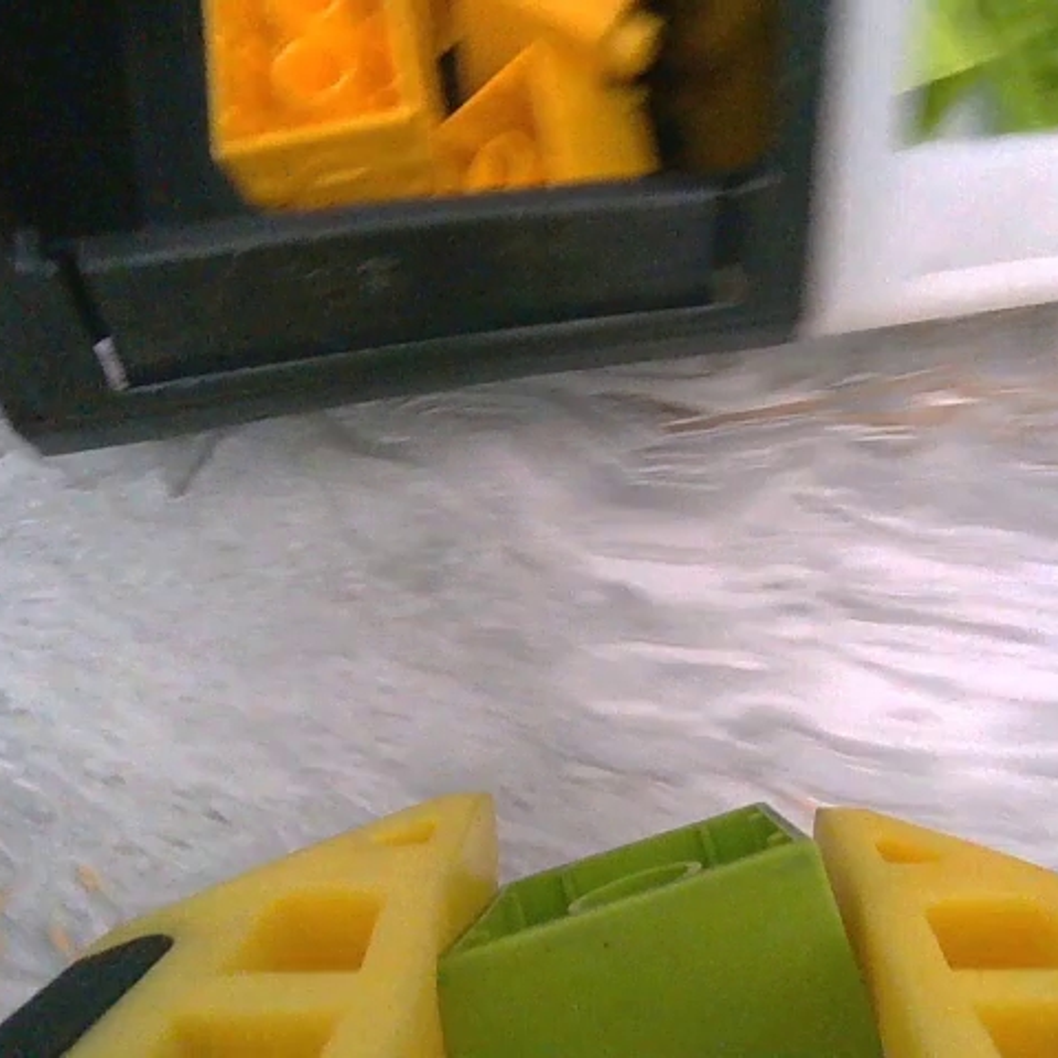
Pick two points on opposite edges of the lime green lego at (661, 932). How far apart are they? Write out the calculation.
True size ≈ 3.1 cm
Endpoints: (468, 932), (843, 932)
Size in pixels = 843 - 468 = 375 px
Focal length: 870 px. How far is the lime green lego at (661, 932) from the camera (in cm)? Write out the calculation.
Distance from the camera = focal length × true size / size in pixels = 870 × 3.1 / 375 = 7.2 cm
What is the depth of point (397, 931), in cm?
6.4
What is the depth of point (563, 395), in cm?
16.5
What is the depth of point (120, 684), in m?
0.138
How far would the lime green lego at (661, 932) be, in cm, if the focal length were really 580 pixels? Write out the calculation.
Distance from the camera = focal length × true size / size in pixels = 580 × 3.1 / 375 = 4.8 cm
